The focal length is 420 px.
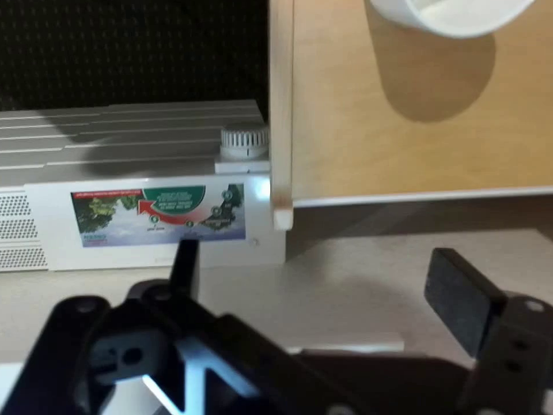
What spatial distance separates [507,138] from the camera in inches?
15.92

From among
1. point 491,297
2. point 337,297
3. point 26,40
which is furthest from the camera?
point 26,40

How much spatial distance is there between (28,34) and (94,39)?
0.505 ft

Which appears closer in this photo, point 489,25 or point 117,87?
point 489,25

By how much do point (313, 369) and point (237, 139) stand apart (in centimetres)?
42.4

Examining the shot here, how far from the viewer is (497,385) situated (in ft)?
0.266

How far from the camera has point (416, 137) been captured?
0.397 meters

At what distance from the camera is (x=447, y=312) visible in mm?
151

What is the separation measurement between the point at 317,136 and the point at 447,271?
9.95 inches

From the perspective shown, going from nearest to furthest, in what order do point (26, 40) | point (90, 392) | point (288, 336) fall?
point (90, 392)
point (288, 336)
point (26, 40)

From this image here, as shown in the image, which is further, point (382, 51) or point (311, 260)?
point (311, 260)

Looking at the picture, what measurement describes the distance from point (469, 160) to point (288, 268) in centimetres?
24.4

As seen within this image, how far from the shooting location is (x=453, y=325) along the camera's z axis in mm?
147

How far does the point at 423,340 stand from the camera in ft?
1.441

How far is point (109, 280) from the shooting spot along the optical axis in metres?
0.516

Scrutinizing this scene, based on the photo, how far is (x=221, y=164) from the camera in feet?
1.598

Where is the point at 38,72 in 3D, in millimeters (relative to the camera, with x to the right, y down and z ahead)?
(-582, -329, 991)

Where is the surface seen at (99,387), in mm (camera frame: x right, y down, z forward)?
(-45, 46, 105)

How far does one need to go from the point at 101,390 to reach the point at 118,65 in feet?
3.401

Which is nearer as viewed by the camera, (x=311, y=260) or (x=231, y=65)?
(x=311, y=260)

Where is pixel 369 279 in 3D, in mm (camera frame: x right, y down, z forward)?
(112, 88, 526)

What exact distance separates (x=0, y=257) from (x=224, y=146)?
314 mm

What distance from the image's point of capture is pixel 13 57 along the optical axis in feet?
3.184
